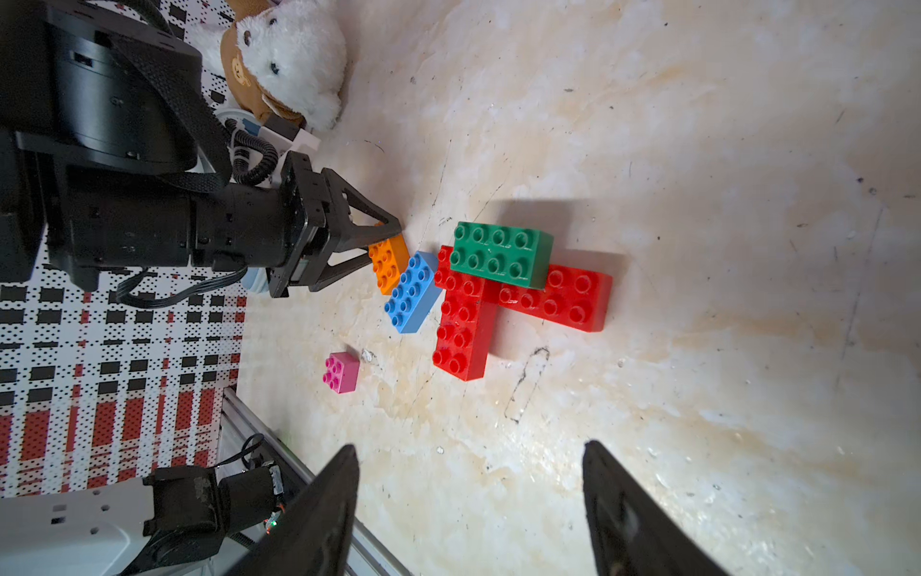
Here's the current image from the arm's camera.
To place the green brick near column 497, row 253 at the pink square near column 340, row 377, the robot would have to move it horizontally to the left in the image.
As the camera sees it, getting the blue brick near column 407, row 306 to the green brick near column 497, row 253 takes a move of 6.8 centimetres right, 3.6 centimetres up and 7.5 centimetres back.
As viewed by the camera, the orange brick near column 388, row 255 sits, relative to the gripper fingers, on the left.
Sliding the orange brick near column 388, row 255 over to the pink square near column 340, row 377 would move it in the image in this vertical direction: down.
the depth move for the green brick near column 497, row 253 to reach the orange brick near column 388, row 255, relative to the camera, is farther
